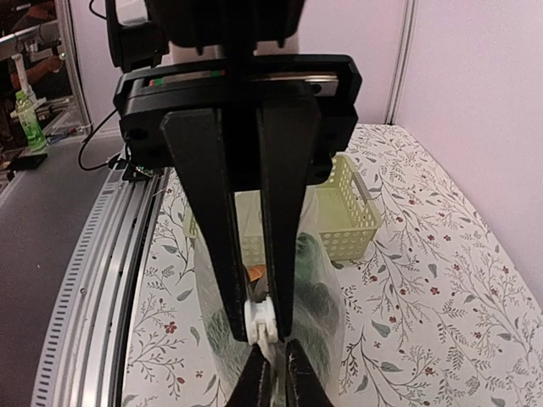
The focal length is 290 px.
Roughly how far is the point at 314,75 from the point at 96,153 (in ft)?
2.65

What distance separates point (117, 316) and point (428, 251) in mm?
536

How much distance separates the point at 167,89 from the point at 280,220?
62 mm

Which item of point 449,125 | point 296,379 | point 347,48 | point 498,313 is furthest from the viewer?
point 347,48

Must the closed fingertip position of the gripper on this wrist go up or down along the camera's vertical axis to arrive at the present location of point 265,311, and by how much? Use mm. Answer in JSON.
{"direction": "up", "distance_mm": 17}

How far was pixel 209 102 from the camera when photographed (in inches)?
3.64

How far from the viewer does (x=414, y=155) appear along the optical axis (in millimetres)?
744

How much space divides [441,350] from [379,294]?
0.437 feet

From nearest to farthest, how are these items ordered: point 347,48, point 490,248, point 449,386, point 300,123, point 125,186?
1. point 300,123
2. point 449,386
3. point 490,248
4. point 125,186
5. point 347,48

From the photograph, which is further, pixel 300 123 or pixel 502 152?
pixel 502 152

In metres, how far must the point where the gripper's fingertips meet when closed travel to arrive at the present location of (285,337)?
0.009

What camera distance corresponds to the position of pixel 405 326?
366mm

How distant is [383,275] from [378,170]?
32.1cm

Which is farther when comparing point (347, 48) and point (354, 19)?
point (347, 48)

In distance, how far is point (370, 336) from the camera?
1.177 ft

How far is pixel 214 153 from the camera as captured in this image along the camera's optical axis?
8.8cm

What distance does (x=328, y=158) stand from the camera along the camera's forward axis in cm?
14.1

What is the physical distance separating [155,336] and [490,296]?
1.804 ft

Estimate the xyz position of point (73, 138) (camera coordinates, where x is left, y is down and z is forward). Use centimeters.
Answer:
(66.9, -21.3, 79.7)

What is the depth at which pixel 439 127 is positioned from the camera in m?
0.69

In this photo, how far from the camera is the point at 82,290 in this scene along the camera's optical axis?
1.266ft

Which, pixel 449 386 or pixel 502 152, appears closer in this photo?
pixel 449 386

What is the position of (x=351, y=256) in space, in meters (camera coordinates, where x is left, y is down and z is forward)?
(-0.129, 0.089, 0.455)

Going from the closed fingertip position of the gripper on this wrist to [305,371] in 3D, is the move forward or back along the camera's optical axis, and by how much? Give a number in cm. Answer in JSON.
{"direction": "back", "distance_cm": 2.3}

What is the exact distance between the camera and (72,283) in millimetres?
397

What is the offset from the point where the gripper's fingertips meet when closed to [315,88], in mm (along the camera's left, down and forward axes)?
(-16, -99, 19)

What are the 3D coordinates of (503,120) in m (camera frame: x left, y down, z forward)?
(-0.492, -0.173, 0.464)
